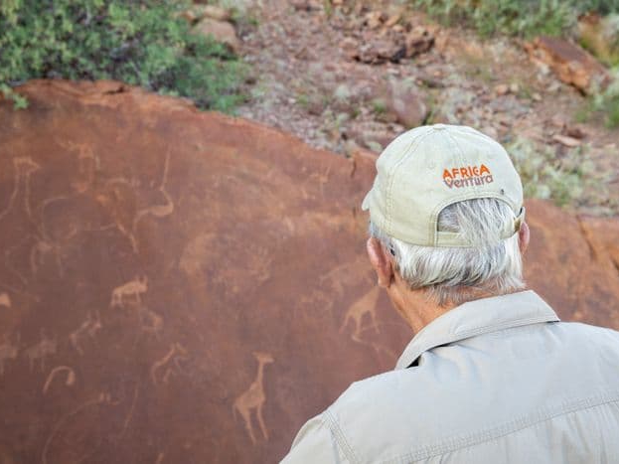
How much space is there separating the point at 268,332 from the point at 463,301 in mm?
1249

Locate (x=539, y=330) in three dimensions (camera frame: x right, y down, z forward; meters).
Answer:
(0.40, 0.17, 1.11)

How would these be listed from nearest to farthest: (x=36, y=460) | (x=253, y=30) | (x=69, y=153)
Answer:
(x=36, y=460) → (x=69, y=153) → (x=253, y=30)

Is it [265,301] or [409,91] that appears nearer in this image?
[265,301]

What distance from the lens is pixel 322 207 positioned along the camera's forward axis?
261 cm

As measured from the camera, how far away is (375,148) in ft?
11.8

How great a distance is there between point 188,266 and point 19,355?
628 millimetres

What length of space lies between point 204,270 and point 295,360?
0.47m

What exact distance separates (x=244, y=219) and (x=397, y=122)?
176 cm

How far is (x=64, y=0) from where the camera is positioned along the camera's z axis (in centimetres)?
290

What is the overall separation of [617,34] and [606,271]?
10.2ft

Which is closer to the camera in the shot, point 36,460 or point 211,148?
point 36,460

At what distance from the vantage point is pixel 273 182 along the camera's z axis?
8.51ft

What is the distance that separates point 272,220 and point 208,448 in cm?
88

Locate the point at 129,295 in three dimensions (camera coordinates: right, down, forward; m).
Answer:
(-0.64, 0.22, 2.30)

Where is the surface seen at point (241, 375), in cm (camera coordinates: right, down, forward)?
(-24, 50, 226)

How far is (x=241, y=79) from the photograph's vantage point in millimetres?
3795

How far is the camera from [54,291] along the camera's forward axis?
7.36ft

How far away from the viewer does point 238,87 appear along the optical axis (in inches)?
148

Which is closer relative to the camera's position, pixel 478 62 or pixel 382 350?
pixel 382 350

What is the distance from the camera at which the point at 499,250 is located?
1157mm

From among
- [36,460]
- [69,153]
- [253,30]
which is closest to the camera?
[36,460]

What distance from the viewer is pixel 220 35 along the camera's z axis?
13.1ft
